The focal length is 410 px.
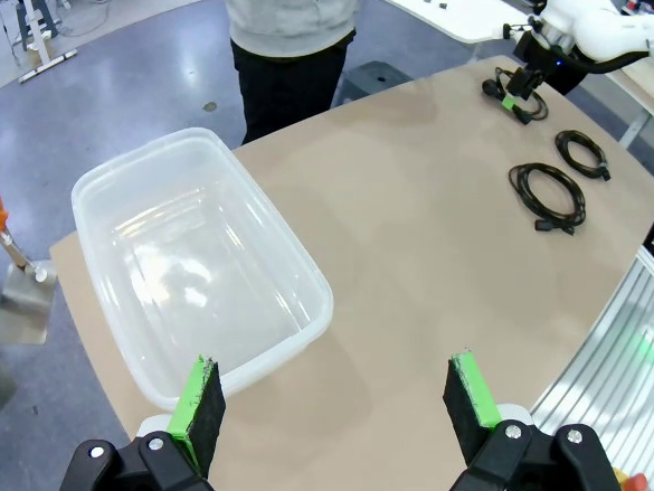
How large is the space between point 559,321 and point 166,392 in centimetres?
53.9

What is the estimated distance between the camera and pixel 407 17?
9.840 feet

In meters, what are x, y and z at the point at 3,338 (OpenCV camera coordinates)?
(-1.329, 0.363, 1.259)

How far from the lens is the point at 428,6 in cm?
116.1

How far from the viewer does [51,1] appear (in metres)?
3.042

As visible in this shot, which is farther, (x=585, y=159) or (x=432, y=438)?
(x=585, y=159)

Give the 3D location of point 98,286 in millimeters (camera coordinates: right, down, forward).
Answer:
(-233, 40, 369)

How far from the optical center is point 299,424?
42.9 cm

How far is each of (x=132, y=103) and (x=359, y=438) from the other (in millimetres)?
2278

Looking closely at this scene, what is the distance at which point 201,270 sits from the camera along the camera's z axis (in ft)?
1.723

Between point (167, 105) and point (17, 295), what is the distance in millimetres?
1290

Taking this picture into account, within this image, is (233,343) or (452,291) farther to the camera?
(452,291)

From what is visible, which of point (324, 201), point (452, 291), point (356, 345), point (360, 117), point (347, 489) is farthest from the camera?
point (360, 117)

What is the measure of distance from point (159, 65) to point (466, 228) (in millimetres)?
2431

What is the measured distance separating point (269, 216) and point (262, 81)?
0.608 metres

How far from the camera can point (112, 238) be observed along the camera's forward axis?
52.0cm

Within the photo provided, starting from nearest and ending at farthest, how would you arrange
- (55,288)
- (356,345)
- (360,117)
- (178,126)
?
1. (356,345)
2. (360,117)
3. (55,288)
4. (178,126)

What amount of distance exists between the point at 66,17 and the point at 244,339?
403.9 centimetres

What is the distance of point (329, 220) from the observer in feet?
1.952

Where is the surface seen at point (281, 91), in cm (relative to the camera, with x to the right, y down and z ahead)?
(-11.2, -37.8, 94.4)

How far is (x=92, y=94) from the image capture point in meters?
2.118

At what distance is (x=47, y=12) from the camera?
8.123ft

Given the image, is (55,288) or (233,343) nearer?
(233,343)
